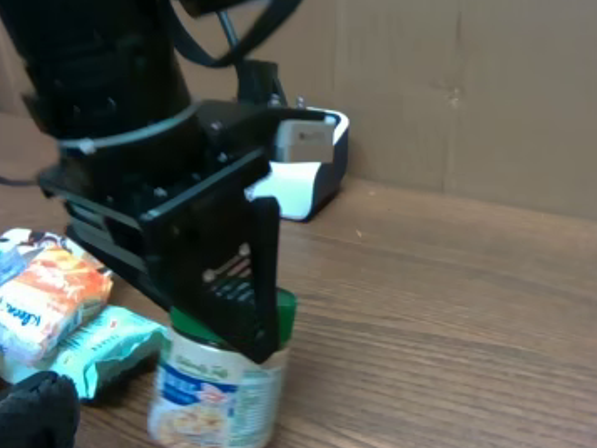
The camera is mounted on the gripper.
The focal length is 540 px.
Answer this for the image: the point at (x=206, y=315) closer to the camera than the point at (x=96, y=445)? (yes/no)

Yes

Estimate the distance between the camera and the point at (x=549, y=42).

Approximately 51.2 cm

Which one is farther, camera-wise: the point at (x=316, y=196) or the point at (x=137, y=15)?

The point at (x=316, y=196)

